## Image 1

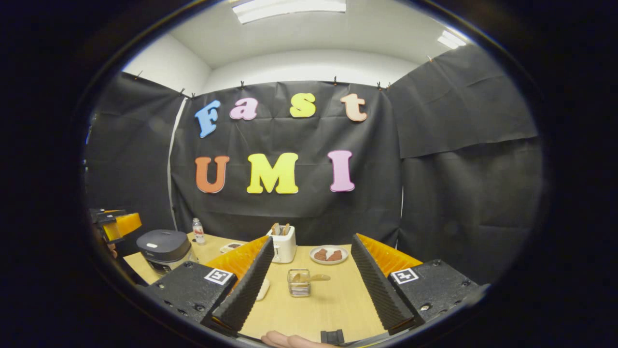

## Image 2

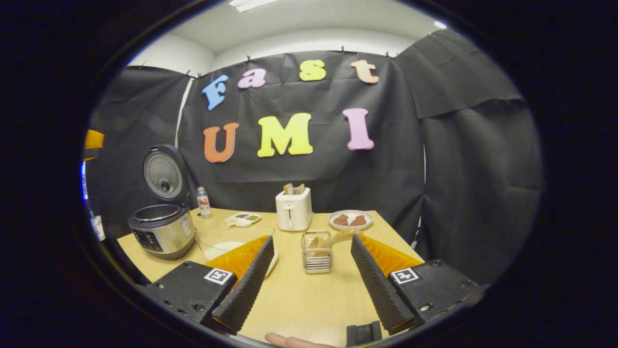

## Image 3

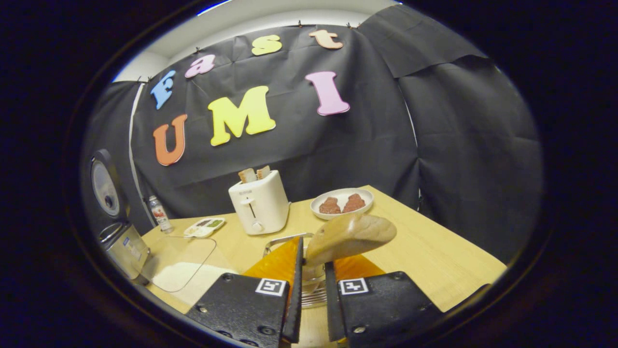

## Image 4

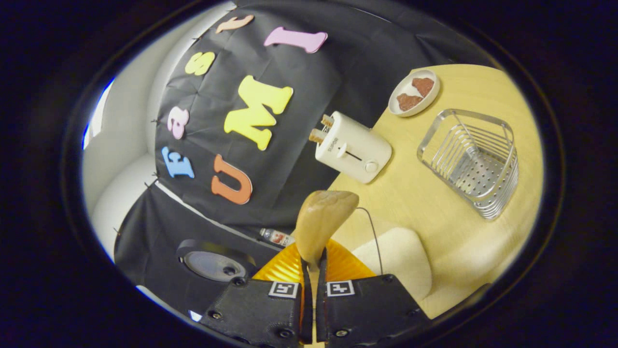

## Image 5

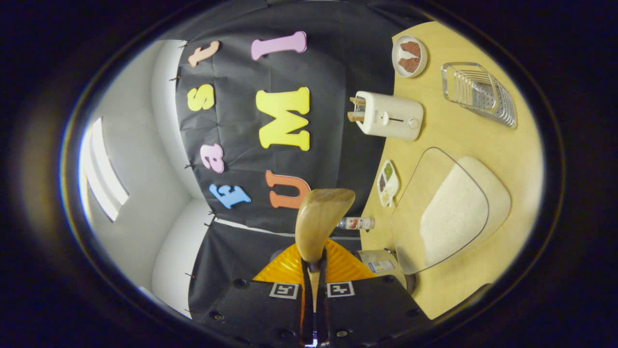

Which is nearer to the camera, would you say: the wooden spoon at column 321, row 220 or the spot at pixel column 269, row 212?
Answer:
The wooden spoon at column 321, row 220
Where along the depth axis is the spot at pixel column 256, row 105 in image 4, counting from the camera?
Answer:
25.2 inches
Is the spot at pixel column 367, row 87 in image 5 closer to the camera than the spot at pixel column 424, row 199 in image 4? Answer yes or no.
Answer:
No
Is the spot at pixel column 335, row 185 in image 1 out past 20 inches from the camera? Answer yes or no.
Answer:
Yes
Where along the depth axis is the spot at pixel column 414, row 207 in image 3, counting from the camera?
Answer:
32.2 inches
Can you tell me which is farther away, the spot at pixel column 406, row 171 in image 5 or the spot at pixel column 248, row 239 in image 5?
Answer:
The spot at pixel column 248, row 239 in image 5
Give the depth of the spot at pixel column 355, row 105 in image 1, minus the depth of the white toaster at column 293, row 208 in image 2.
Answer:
19.2 inches
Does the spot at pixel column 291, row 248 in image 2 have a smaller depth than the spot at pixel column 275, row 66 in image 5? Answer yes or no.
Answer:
Yes
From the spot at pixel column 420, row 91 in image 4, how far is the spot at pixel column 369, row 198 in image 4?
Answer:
15.9 inches
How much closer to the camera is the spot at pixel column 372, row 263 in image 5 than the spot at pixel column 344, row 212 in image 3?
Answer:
4.3 inches
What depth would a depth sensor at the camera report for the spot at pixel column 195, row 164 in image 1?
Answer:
40.0 inches
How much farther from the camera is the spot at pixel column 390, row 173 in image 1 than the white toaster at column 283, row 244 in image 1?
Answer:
13.7 inches
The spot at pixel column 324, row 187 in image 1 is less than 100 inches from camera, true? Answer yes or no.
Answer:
Yes
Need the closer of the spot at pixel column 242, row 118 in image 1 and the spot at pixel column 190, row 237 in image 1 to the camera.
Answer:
The spot at pixel column 190, row 237 in image 1
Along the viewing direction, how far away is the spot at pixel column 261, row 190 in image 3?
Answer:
15.7 inches
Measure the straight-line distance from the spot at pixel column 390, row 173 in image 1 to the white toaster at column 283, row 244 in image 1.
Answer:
34.9 inches
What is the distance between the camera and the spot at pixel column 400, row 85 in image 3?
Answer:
25.7 inches
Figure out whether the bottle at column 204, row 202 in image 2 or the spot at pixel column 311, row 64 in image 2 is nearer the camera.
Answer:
The bottle at column 204, row 202 in image 2
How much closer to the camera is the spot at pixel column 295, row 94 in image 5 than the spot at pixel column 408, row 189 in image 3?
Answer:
5.6 inches
